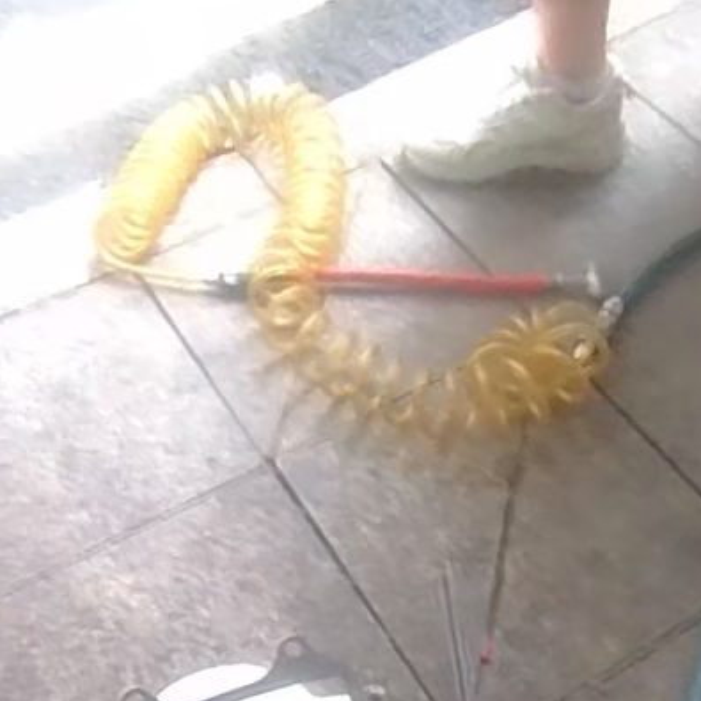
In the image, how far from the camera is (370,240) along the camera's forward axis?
1.048m

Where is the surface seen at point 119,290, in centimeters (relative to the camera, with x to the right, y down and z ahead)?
(-22.8, -5.9, 100.7)

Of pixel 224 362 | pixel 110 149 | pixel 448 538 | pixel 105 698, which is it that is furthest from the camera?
pixel 110 149

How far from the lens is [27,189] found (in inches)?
45.55

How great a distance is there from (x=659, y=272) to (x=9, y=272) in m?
0.640

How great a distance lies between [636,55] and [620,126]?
0.549 ft

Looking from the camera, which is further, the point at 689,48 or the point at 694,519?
the point at 689,48

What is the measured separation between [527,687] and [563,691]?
26 mm

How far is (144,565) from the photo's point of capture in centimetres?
81.3

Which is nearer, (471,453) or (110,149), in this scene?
(471,453)

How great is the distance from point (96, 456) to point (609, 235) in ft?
1.793

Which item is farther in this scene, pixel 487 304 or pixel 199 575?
pixel 487 304

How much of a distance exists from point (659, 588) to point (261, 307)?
0.419 meters

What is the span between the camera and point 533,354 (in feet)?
2.844

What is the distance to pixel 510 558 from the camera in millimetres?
830

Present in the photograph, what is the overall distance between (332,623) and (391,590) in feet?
0.177

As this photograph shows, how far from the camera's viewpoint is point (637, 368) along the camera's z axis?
944mm

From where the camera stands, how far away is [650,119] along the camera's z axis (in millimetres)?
1092

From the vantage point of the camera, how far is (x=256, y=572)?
2.667ft

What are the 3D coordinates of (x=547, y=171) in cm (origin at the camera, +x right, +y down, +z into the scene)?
(20.4, -18.6, 107.7)

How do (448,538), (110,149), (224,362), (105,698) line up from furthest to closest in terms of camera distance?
1. (110,149)
2. (224,362)
3. (448,538)
4. (105,698)

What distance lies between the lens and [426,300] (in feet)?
3.329

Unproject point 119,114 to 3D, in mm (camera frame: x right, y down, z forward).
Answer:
(-264, -270, 1171)
